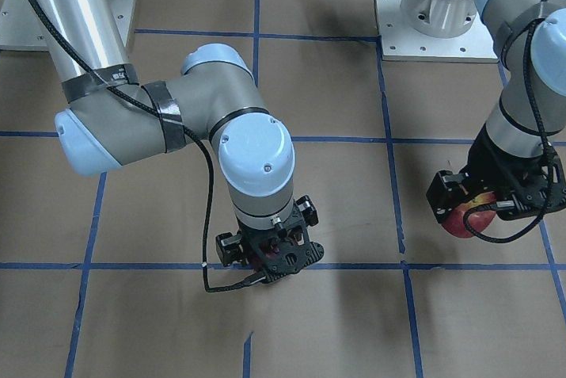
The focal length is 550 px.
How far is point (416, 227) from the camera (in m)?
0.90
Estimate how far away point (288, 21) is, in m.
1.11
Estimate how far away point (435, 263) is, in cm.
87.0
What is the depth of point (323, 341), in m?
0.80
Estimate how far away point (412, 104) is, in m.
1.03
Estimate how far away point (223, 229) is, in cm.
88.3
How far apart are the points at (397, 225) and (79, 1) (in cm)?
57.5
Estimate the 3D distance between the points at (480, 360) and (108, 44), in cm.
65.2
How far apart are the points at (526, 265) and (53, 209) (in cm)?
76.1
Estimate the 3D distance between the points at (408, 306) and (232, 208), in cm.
31.6
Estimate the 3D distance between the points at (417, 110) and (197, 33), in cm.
45.5
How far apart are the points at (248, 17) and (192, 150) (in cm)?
32.8
